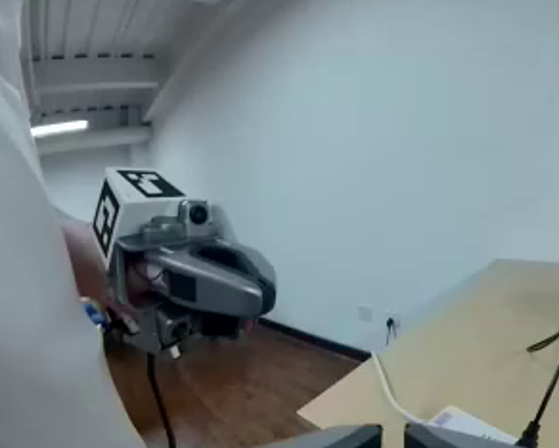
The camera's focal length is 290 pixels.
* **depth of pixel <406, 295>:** 128.9 cm.
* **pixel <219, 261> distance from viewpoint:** 26.6 cm.
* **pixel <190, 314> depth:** 24.0 cm.
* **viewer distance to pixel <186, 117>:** 329.3 cm.
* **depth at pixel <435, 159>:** 107.6 cm.
